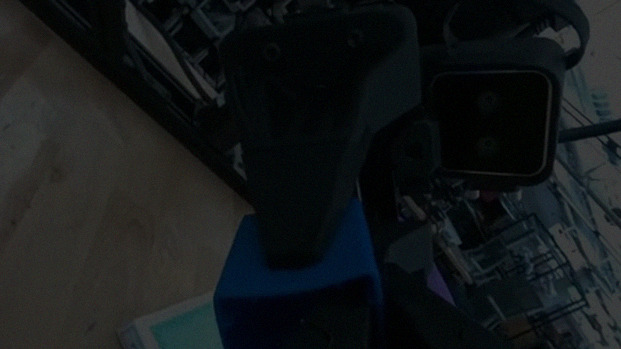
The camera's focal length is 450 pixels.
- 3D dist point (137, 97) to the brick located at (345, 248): 0.406 m
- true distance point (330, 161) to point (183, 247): 0.313 m
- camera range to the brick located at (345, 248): 0.095 m
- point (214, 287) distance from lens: 0.395 m
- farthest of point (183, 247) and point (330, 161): point (183, 247)
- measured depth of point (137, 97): 0.450 m
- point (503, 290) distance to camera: 3.849 m
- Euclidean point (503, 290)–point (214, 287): 4.003 m
